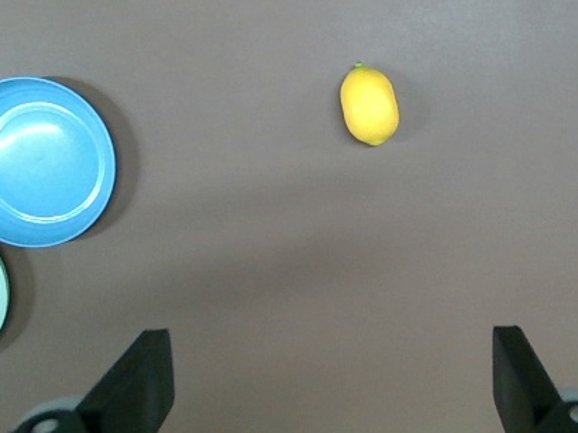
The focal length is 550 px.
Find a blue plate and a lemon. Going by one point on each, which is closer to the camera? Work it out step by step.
Blue plate: pixel (30, 158), depth ≈ 63.8 cm
Lemon: pixel (368, 95), depth ≈ 57.9 cm
Compare the depths: 57.9 < 63.8
Answer: lemon
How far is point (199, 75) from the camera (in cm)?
63.5
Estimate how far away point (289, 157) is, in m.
0.643
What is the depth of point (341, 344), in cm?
66.5
